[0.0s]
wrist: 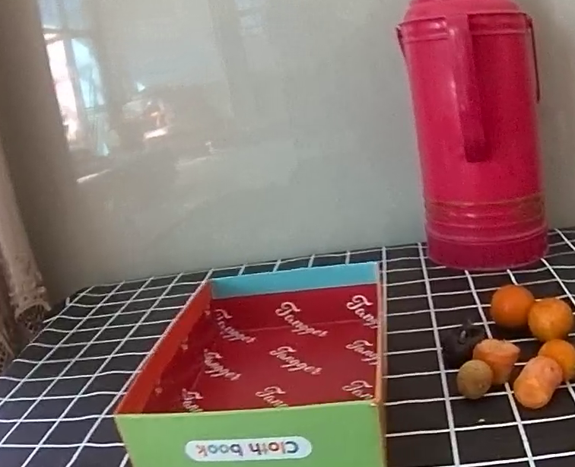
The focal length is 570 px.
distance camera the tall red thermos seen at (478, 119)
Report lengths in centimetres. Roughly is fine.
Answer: Roughly 54 cm from the viewpoint.
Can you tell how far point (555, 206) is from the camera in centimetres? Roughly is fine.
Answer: Roughly 71 cm from the viewpoint.
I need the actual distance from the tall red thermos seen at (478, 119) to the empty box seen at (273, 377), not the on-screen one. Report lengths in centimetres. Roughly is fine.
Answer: Close to 32 cm.
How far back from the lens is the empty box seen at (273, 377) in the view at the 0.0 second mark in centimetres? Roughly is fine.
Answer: It's roughly 45 cm from the lens.
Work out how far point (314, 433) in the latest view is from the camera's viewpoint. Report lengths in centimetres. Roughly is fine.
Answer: I'd estimate 31 cm.
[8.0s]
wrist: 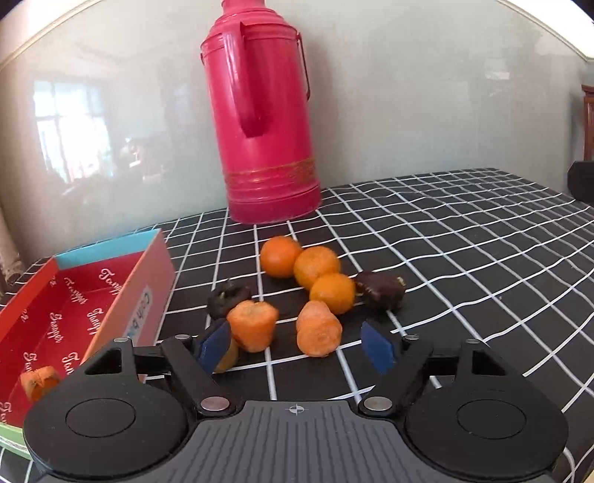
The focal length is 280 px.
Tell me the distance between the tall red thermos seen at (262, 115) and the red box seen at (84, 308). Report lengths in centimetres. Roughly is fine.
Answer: approx 32 cm
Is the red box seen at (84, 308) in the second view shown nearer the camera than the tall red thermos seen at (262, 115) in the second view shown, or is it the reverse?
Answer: The red box is nearer the lens.
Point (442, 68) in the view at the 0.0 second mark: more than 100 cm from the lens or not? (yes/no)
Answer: No
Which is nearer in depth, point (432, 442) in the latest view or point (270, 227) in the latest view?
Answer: Pretty sure it's point (432, 442) in the latest view.
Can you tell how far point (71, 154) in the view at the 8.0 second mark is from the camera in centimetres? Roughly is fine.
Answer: Around 40 cm.
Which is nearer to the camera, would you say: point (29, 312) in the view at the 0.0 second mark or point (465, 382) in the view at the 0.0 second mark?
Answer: Should be point (465, 382) in the view at the 0.0 second mark.
